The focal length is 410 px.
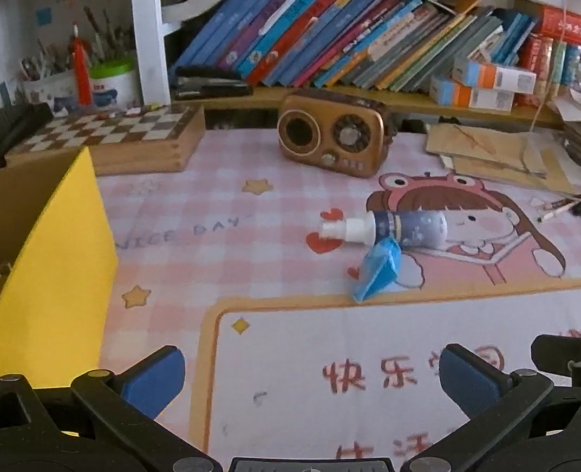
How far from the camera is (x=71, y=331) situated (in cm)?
22.8

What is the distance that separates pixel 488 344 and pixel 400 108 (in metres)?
0.450

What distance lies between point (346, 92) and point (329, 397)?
1.755ft

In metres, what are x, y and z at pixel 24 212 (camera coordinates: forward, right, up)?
(0.306, -0.239, 0.023)

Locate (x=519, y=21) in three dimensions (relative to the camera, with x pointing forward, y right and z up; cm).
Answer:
(57.6, 40.9, 39.7)

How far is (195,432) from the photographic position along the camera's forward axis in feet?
0.746

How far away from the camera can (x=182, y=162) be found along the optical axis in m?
0.498

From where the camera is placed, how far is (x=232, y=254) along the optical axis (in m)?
0.370

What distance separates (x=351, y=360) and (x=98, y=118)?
1.711 ft

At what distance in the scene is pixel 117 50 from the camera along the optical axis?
70.6 centimetres

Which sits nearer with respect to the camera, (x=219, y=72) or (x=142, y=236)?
(x=142, y=236)

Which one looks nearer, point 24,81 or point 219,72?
point 219,72

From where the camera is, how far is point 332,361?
27.2cm

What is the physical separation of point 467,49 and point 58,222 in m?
0.669

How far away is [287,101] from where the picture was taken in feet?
1.558

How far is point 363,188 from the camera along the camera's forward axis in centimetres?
46.4

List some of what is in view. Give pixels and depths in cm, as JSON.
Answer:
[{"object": "yellow cardboard box", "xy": [47, 267], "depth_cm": 20.5}]
